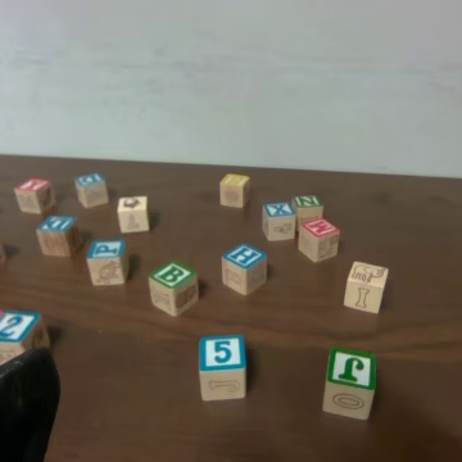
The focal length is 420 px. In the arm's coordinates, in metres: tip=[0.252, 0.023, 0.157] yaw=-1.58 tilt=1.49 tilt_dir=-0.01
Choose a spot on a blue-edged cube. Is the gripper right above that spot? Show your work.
Blue-edged cube: at (107, 262)
Where the gripper would land: below the image
Gap right in the image: about -0.136 m
Gap up in the image: about 0.240 m
Image right, in the arm's axes = (cos(yaw), sin(yaw)) = (cos(-1.58), sin(-1.58)) = (-0.009, -1.000)
Image up, in the arm's axes = (-sin(yaw), cos(yaw)) = (1.000, -0.009)
Move = gap right * image right + gap up * image up = -0.136 * (-0.009, -1.000) + 0.240 * (1.000, -0.009) = (0.241, 0.134) m
Goal = tip + move = (0.252, 0.023) + (0.241, 0.134) = (0.493, 0.157) m
Distance to move = sqrt(0.241^2 + 0.134^2) = 0.276 m
Lined up (within 0.02 m)? 0.276 >= 0.02, so no
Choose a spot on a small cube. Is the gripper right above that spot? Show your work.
Small cube: at (244, 258)
Where the gripper would land: below the image
Gap right in the image: about -0.014 m
Gap up in the image: about 0.242 m
Image right, in the arm's axes = (cos(yaw), sin(yaw)) = (cos(-1.58), sin(-1.58)) = (-0.009, -1.000)
Image up, in the arm's axes = (-sin(yaw), cos(yaw)) = (1.000, -0.009)
Move = gap right * image right + gap up * image up = -0.014 * (-0.009, -1.000) + 0.242 * (1.000, -0.009) = (0.242, 0.012) m
Goal = tip + move = (0.252, 0.023) + (0.242, 0.012) = (0.494, 0.035) m
Distance to move = sqrt(0.242^2 + 0.012^2) = 0.242 m
Lined up (within 0.02 m)? 0.242 >= 0.02, so no
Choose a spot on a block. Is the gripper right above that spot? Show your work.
Block: at (221, 350)
Where the gripper would land: below the image
Gap right in the image: about -0.026 m
Gap up in the image: about 0.137 m
Image right, in the arm's axes = (cos(yaw), sin(yaw)) = (cos(-1.58), sin(-1.58)) = (-0.009, -1.000)
Image up, in the arm's axes = (-sin(yaw), cos(yaw)) = (1.000, -0.009)
Move = gap right * image right + gap up * image up = -0.026 * (-0.009, -1.000) + 0.137 * (1.000, -0.009) = (0.137, 0.025) m
Goal = tip + move = (0.252, 0.023) + (0.137, 0.025) = (0.389, 0.048) m
Distance to move = sqrt(0.137^2 + 0.025^2) = 0.139 m
Lined up (within 0.02 m)? 0.139 >= 0.02, so no
